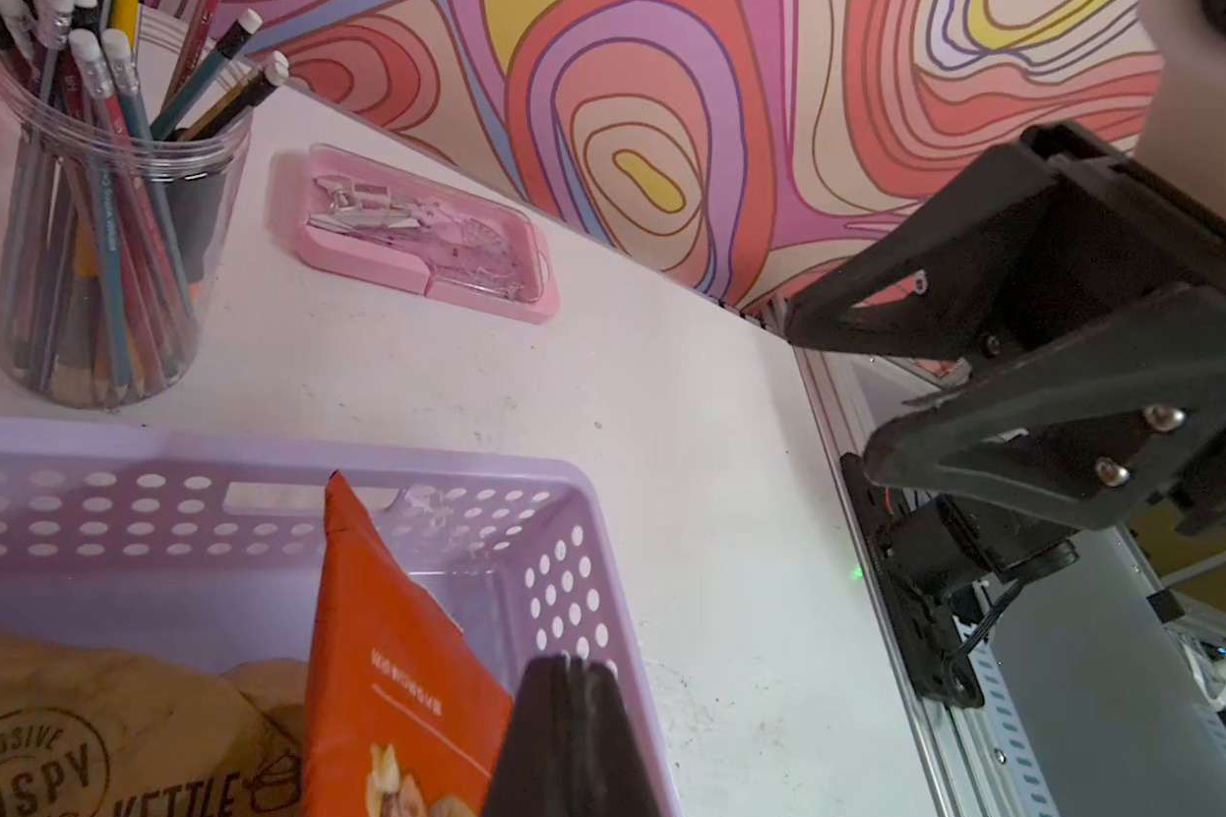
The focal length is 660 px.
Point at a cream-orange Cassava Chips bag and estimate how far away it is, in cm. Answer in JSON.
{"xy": [408, 711], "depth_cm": 18.1}
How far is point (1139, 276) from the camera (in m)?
0.168
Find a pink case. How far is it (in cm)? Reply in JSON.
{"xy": [349, 256], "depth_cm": 42.8}
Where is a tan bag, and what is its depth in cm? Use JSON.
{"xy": [81, 785], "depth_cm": 19.2}
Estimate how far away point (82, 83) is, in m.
0.219
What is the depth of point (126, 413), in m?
0.314
